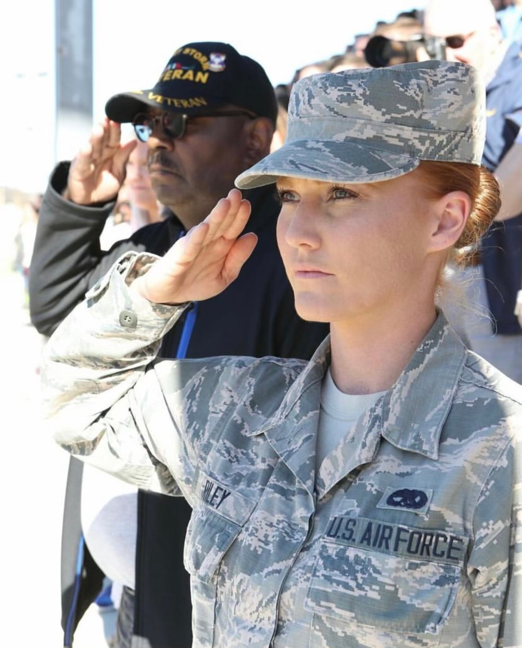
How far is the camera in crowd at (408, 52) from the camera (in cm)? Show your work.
Edge pixels: (363, 51), (445, 51)
Actual span ≈ 31.5 cm
Span in the image = 445 − 363 = 82 px
Focal length ≈ 860 px
Distance = focal length × actual span / span in the image = 860 × 31.5 / 82 = 330.4 cm
